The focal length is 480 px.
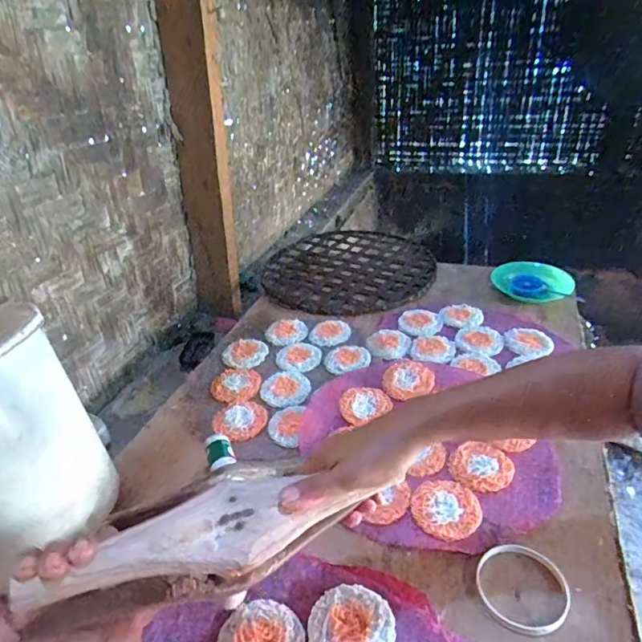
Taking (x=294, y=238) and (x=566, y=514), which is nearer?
(x=566, y=514)

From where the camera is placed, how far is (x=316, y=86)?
1.60m

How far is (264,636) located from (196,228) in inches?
32.35

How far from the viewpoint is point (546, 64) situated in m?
2.02

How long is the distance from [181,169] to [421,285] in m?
0.57

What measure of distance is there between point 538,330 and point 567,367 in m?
0.52

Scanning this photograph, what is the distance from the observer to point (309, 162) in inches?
65.50

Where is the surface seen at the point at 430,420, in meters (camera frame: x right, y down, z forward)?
(0.093, 0.084, 0.406)

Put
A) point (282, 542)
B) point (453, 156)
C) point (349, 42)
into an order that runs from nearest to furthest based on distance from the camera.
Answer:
point (282, 542)
point (349, 42)
point (453, 156)

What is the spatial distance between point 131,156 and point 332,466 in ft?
2.41

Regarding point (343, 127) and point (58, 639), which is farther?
point (343, 127)

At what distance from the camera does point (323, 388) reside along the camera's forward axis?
0.78 meters

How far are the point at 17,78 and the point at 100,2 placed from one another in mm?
194

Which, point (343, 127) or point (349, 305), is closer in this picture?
point (349, 305)

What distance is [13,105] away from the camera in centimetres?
65.1

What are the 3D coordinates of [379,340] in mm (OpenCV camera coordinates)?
(109, 36, 891)

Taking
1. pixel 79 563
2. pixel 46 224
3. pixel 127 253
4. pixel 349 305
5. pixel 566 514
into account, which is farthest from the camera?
pixel 349 305

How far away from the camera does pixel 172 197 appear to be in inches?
39.76

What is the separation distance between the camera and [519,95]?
201.5 centimetres

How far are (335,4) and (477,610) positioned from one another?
1.80 m

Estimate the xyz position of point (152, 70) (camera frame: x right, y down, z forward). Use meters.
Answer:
(-0.305, -0.454, 0.870)

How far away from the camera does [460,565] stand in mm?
528

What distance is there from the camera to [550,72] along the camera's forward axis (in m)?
1.98
